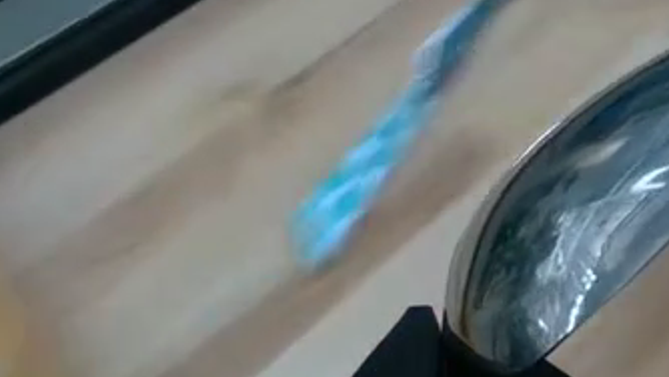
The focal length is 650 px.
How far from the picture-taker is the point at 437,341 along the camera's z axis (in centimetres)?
8.9

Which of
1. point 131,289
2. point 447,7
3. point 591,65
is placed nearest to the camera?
point 131,289

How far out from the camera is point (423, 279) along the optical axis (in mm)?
328

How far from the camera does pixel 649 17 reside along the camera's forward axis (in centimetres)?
41.3

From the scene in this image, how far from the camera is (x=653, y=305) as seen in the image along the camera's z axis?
1.013ft

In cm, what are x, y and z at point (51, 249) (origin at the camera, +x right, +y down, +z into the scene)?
(-15.1, 3.3, 35.6)

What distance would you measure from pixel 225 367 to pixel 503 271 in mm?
255

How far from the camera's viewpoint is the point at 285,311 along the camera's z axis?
1.067 ft

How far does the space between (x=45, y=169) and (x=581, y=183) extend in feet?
1.189

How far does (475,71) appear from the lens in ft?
1.311

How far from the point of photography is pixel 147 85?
1.358 feet

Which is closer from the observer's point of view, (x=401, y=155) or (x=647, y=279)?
(x=647, y=279)

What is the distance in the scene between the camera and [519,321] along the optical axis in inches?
3.08

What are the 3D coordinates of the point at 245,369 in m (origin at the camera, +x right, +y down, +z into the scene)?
(-0.042, 0.087, 0.311)

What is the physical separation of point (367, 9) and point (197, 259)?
0.665ft

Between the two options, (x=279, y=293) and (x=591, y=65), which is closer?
(x=279, y=293)

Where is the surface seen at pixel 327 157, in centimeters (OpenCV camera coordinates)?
(-0.3, -1.7, 37.4)

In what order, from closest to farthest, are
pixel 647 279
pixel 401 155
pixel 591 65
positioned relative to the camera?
pixel 647 279, pixel 401 155, pixel 591 65

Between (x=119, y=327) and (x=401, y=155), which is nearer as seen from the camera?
(x=119, y=327)

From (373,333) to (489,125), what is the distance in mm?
144

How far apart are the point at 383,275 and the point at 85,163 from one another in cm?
18.6

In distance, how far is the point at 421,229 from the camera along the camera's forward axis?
0.343m

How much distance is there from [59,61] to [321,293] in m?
0.224
